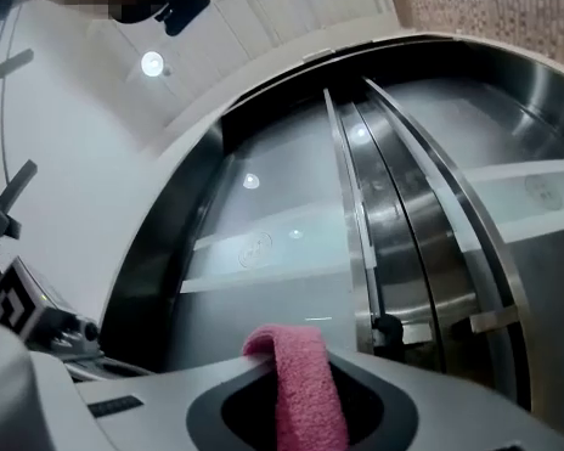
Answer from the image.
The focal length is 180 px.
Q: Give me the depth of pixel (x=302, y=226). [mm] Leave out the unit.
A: 520
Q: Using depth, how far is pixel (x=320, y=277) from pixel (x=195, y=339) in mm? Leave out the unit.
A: 434
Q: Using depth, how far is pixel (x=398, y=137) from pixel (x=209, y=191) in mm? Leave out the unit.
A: 938
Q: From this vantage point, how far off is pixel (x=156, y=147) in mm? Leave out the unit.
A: 3803
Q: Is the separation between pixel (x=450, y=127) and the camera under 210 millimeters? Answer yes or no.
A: No
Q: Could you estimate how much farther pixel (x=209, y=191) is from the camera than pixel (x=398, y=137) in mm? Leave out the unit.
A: 488
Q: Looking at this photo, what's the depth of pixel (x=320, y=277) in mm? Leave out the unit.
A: 395
